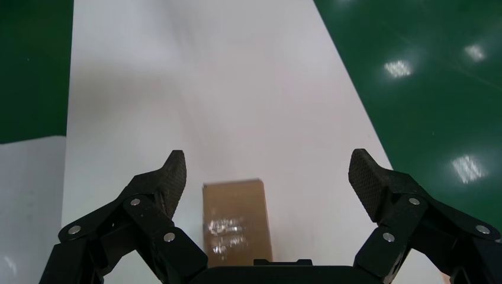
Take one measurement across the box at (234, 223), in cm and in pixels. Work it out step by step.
Actual span ≈ 5.0 cm
Opposite edges: (203, 226), (267, 220)
Span in pixels = √((267 - 203)² + (226 - 220)²) = 64 px
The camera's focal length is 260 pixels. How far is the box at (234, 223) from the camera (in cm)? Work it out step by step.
Distance from the camera = focal length · actual span / span in pixels = 260 · 5.0 / 64 = 20.3 cm
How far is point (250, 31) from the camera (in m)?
0.582
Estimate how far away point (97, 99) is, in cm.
52.2
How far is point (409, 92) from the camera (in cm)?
57.4
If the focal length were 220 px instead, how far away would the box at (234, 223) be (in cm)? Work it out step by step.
Distance from the camera = focal length · actual span / span in pixels = 220 · 5.0 / 64 = 17.2 cm
